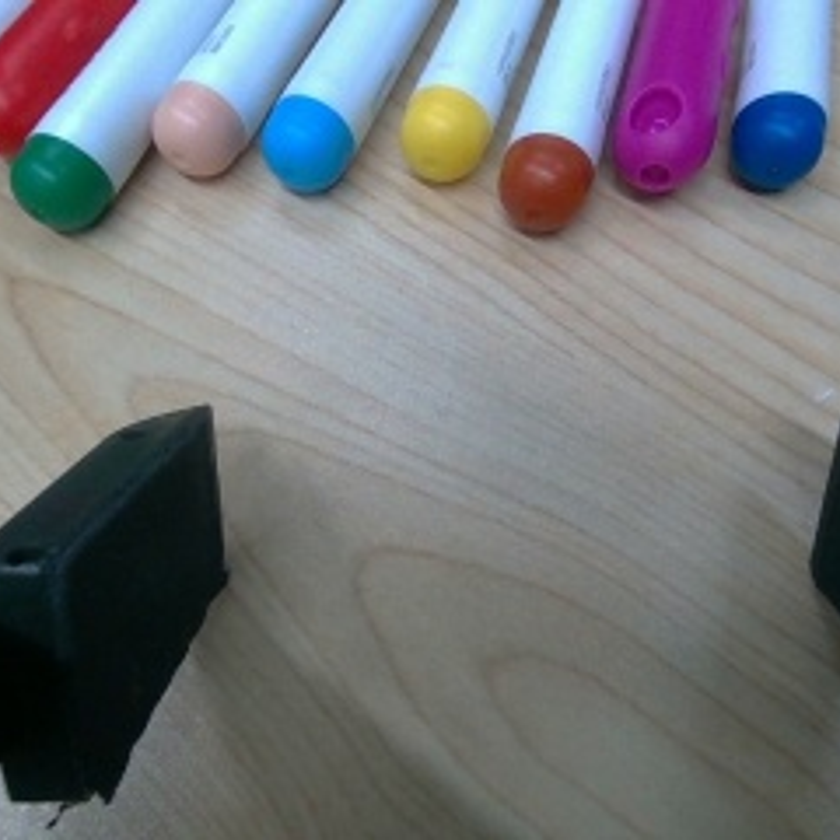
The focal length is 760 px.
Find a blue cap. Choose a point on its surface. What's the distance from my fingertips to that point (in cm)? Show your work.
Where the fingertips would meet: pixel (503, 463), depth ~ 11.2 cm
Blue cap: pixel (306, 145), depth ~ 12.3 cm
Ahead = object depth - fingertip depth = 12.3 - 11.2 = 1.1 cm
Right of the fingertips ~ -3.1 cm
Down from the fingertips ~ -5.1 cm
Distance = sqrt(ahead**2 + right**2 + down**2) = sqrt(1.1**2 + (-3.1)**2 + (-5.1)**2) = 6.1 cm
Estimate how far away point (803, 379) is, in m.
0.12
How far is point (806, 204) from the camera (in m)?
0.13
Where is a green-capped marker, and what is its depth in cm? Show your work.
Position in the image: (61, 183)
Edges: (30, 212), (85, 158)
Size in pixels = sqrt((85 - 30)**2 + (212 - 158)**2) = 77 px
Physical size ~ 1.3 cm
Depth = focal length * physical size / size in pixels = 760 * 1.3 / 77 = 12.8 cm
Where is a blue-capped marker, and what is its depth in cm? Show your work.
Position in the image: (785, 110)
Edges: (738, 92), (829, 98)
Size in pixels = sqrt((829 - 738)**2 + (98 - 92)**2) = 91 px
Physical size ~ 1.4 cm
Depth = focal length * physical size / size in pixels = 760 * 1.4 / 91 = 11.7 cm
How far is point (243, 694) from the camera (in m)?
0.10
